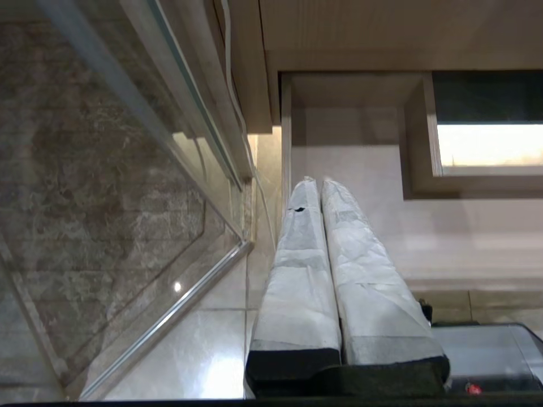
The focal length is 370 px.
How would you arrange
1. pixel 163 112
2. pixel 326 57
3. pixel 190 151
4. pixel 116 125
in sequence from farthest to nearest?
pixel 116 125 > pixel 326 57 > pixel 190 151 > pixel 163 112

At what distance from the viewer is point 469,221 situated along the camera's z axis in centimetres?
72.6

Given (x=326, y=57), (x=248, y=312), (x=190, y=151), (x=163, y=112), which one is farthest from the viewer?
(x=248, y=312)

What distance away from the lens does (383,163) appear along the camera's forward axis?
29.85 inches

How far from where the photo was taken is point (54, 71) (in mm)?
1083

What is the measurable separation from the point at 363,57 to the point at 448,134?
32.7 centimetres

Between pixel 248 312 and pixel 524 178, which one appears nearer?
pixel 524 178

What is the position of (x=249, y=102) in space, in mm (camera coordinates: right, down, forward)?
(-46, -194, 712)

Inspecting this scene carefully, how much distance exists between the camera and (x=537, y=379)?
0.663 meters

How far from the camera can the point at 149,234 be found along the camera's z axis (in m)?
0.957

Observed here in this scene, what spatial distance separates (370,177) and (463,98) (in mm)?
316

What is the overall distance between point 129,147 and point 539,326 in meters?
1.189

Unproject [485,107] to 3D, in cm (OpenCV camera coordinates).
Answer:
(49.0, -22.0, 82.6)

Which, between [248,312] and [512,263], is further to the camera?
[248,312]

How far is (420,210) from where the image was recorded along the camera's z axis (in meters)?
0.732

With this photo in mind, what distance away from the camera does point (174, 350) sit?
89.1cm

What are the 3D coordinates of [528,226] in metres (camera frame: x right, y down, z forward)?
(0.520, 0.048, 0.723)

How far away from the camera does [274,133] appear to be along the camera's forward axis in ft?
3.431

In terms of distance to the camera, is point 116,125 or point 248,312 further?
point 116,125

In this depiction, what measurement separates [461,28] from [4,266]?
109.9 centimetres

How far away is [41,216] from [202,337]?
528 millimetres

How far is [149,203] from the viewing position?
98.3 cm

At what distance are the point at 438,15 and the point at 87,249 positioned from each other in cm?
91.1
